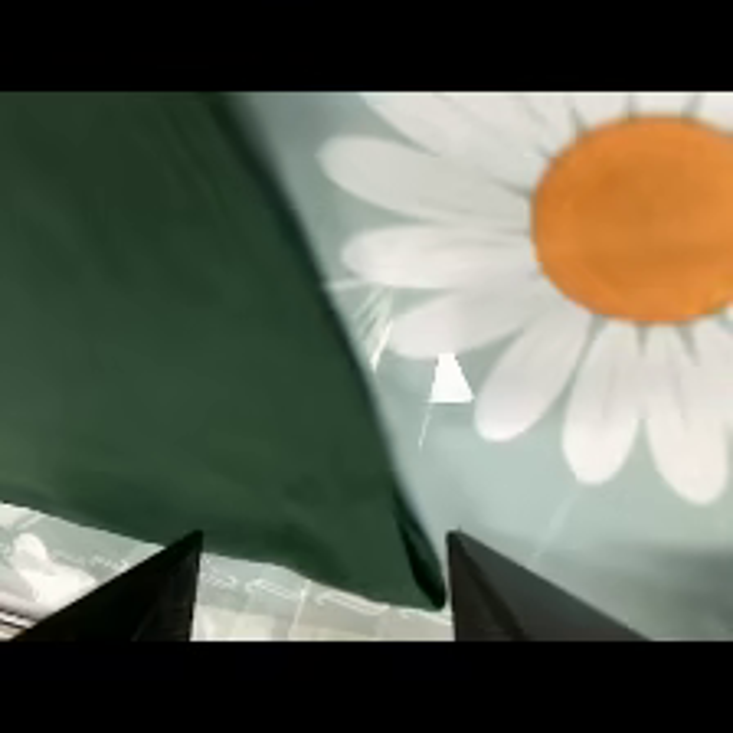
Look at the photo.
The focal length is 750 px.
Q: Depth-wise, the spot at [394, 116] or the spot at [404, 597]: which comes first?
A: the spot at [394, 116]
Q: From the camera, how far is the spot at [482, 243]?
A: 5.4 inches
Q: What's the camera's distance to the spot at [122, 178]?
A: 6.9 inches
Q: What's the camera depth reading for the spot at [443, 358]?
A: 6.3 inches
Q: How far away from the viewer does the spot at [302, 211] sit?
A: 6.1 inches
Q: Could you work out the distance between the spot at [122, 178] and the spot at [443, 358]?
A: 3.3 inches
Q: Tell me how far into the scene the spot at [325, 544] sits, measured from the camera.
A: 9.1 inches
